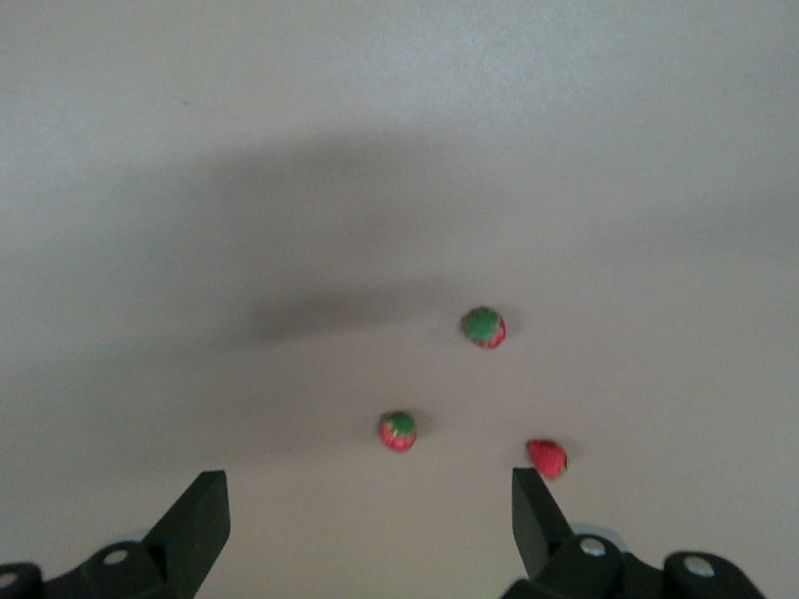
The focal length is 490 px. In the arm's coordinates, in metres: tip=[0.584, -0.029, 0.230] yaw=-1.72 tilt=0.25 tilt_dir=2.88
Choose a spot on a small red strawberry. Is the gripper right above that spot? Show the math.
Small red strawberry: at (547, 456)
Where the gripper would land: (394, 271)
Gap right in the picture ≈ 0.136 m
Gap up in the picture ≈ -0.171 m
Picture right, in the arm's axes = (cos(yaw), sin(yaw)) = (cos(-1.72), sin(-1.72)) = (-0.149, -0.989)
Picture up, in the arm's axes = (-sin(yaw), cos(yaw)) = (0.989, -0.149)
Move = gap right · picture right + gap up · picture up = 0.136 · (-0.149, -0.989) + (-0.171) · (0.989, -0.149) = (-0.189, -0.109) m
Goal = tip + move = (0.584, -0.029) + (-0.189, -0.109) = (0.395, -0.138) m
Distance to move = √((-0.189)² + (-0.109)²) = 0.218 m
Lined up (within 0.02 m)? 0.218 ≥ 0.02, so no
